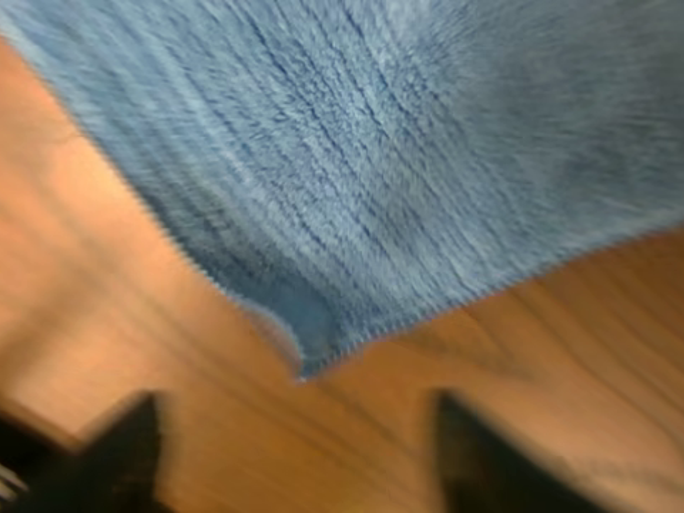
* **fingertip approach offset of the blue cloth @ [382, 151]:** 2.4 inches.
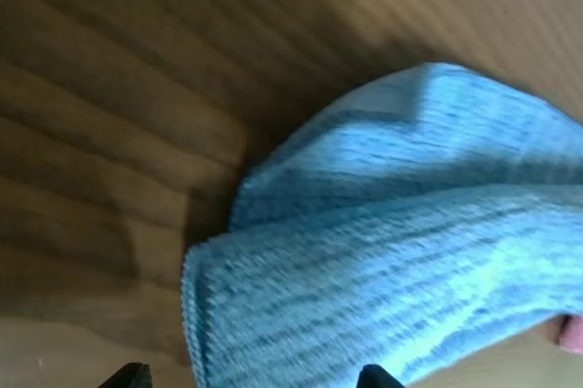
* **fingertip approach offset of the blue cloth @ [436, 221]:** 2.5 inches.
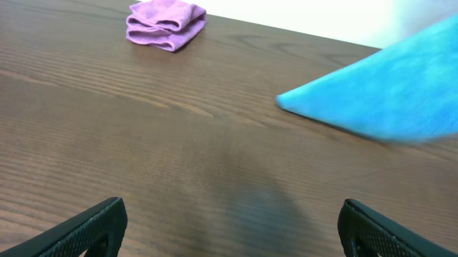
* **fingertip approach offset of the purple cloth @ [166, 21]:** 14.7 inches.
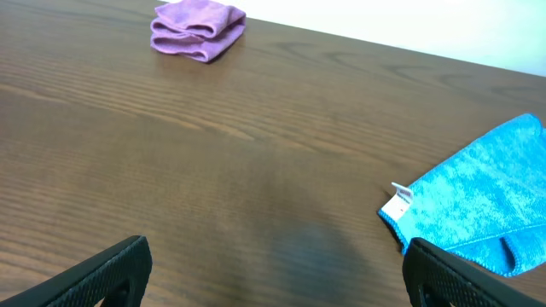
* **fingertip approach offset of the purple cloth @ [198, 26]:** 14.7 inches.
